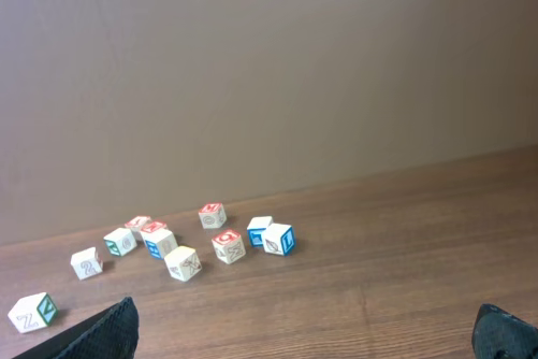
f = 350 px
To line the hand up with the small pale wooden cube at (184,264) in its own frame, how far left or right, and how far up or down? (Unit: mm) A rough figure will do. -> 155 to the left; 193 down
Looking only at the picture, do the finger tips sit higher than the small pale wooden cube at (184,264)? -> no
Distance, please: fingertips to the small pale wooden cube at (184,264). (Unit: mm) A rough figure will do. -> 378
